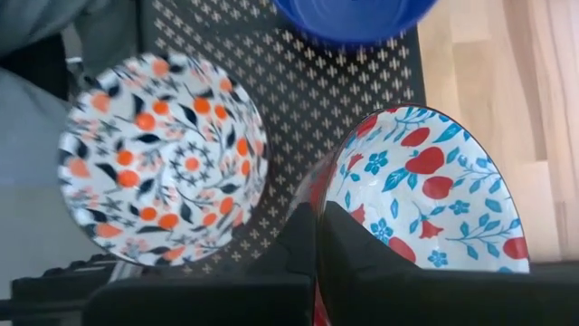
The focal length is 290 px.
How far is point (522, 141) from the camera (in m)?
0.343
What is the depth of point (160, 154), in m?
0.207
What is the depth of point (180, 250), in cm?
16.9
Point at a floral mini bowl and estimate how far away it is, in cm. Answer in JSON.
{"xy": [164, 154], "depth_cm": 20.7}
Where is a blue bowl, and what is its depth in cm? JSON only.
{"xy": [342, 22], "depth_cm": 22.4}
